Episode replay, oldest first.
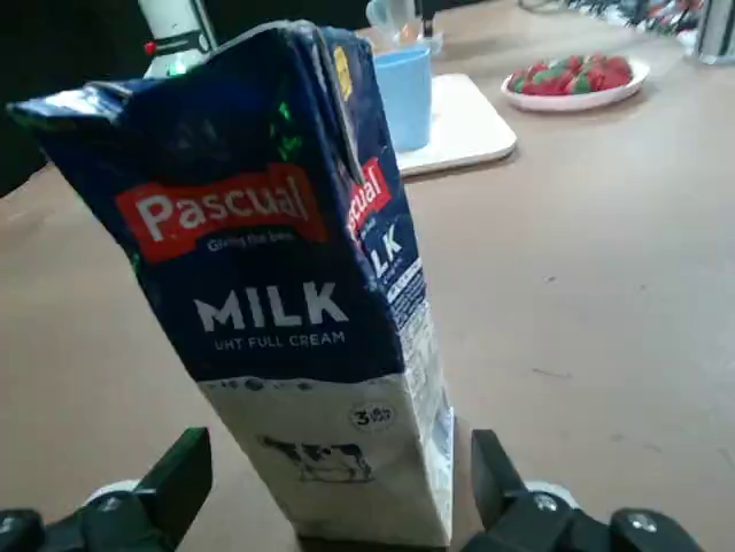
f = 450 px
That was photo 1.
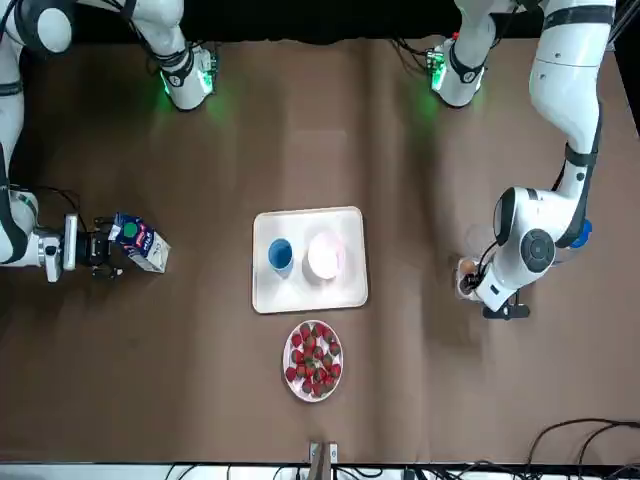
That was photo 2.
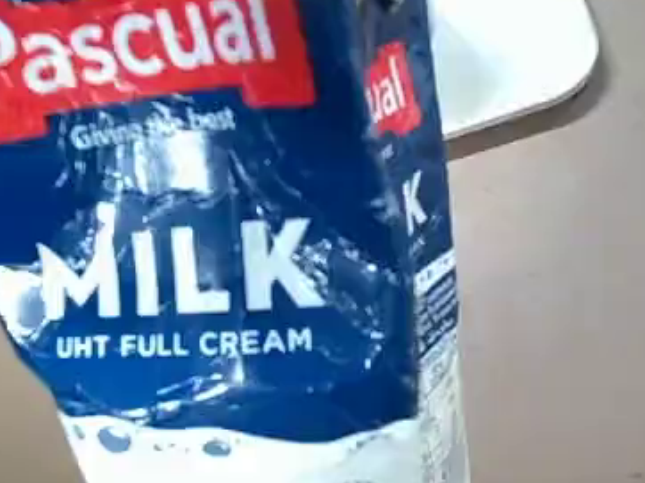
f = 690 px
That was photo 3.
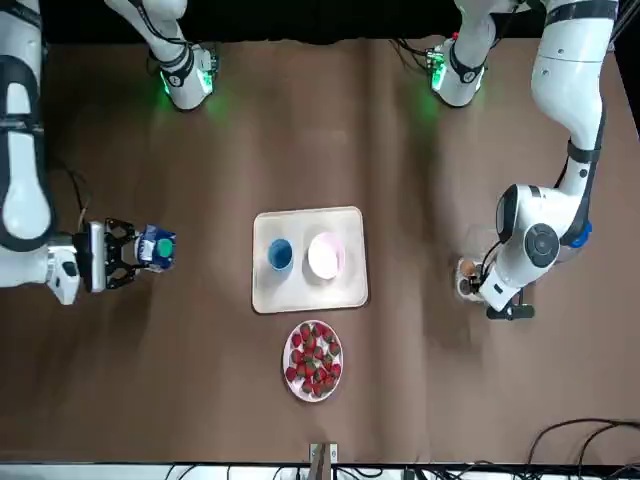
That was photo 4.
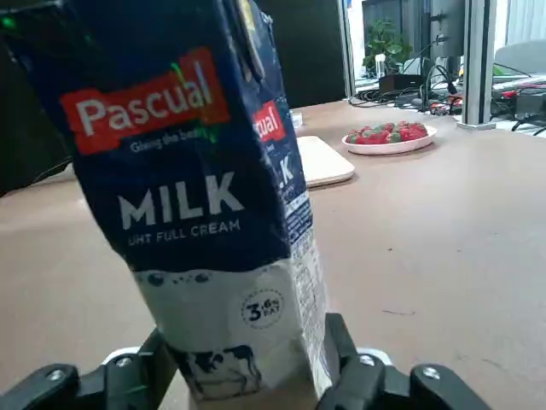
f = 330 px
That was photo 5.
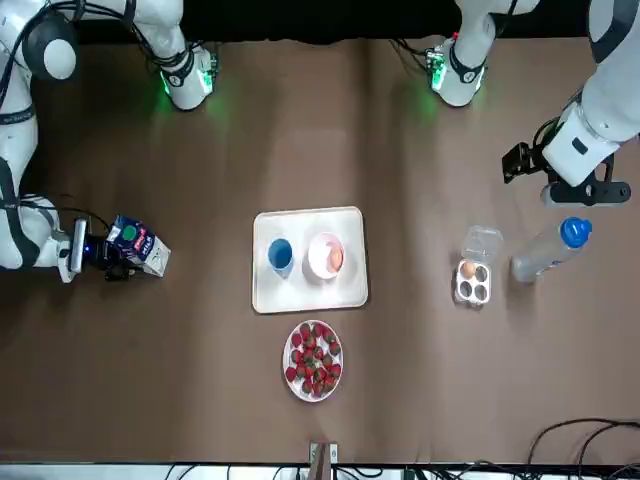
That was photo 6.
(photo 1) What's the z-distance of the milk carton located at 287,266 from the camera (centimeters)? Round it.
11 cm
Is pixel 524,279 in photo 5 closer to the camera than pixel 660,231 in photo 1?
yes
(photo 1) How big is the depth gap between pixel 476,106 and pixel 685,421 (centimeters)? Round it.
40 cm
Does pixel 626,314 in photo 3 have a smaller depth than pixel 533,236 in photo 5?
no
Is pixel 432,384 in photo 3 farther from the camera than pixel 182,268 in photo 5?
yes
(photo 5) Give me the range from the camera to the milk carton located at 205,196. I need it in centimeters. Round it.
8 cm
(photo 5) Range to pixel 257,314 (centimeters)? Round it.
9 cm
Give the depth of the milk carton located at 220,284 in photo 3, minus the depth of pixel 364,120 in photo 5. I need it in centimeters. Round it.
-92 cm
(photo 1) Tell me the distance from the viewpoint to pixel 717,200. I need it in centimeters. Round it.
35 cm
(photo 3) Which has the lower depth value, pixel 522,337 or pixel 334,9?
pixel 334,9
